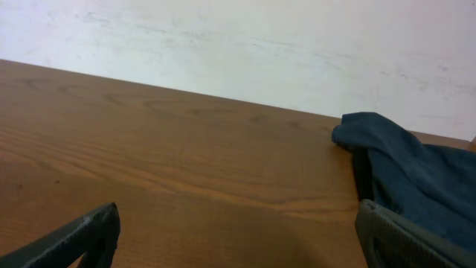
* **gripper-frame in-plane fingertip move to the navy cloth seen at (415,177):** Right: 27.8 cm / down: 14.7 cm.
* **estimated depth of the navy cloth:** 37.3 cm.
